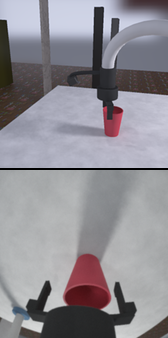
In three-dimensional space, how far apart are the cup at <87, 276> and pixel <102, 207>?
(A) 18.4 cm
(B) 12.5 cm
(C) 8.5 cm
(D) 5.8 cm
(B)
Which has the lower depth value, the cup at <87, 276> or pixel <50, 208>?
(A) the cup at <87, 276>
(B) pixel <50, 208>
(A)
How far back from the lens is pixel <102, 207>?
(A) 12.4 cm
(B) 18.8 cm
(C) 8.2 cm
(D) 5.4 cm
(B)
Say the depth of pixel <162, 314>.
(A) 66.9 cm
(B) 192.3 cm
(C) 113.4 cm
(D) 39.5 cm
(D)
